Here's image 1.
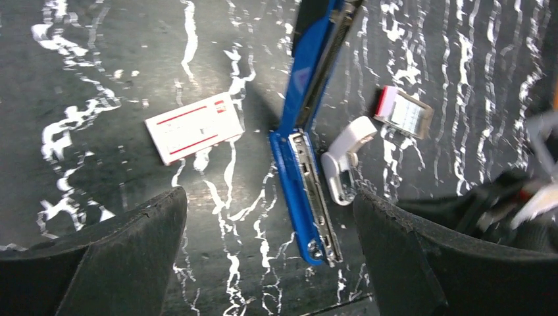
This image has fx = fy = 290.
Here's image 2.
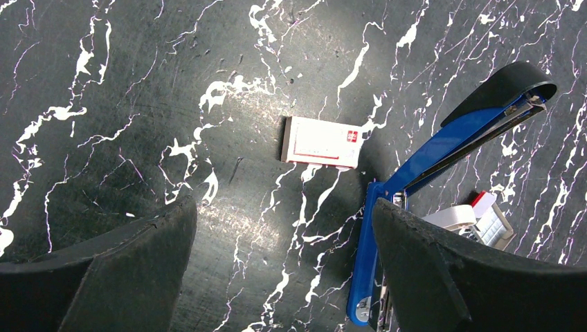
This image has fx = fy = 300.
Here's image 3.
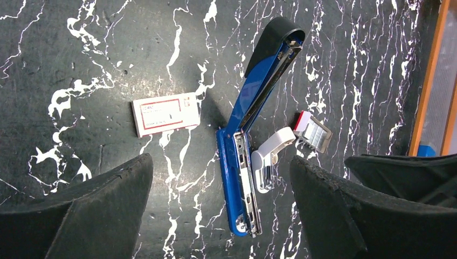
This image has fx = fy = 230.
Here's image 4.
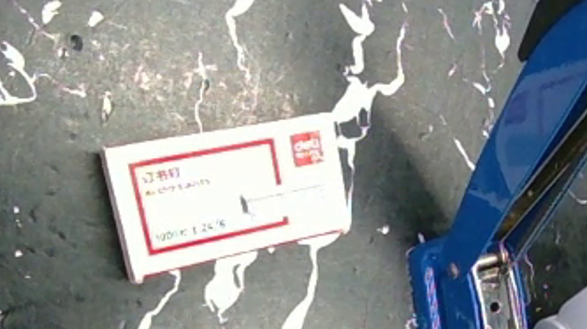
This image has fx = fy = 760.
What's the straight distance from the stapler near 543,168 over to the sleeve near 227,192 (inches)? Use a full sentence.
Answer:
The actual distance between the stapler near 543,168 and the sleeve near 227,192 is close to 3.6 inches.
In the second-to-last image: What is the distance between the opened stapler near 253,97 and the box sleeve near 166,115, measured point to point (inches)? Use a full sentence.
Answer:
distance from the opened stapler near 253,97 to the box sleeve near 166,115 is roughly 3.7 inches
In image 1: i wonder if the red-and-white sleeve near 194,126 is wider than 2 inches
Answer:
no
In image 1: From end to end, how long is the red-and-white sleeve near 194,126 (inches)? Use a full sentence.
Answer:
Taking its longest dimension, the red-and-white sleeve near 194,126 measures about 2.7 inches.
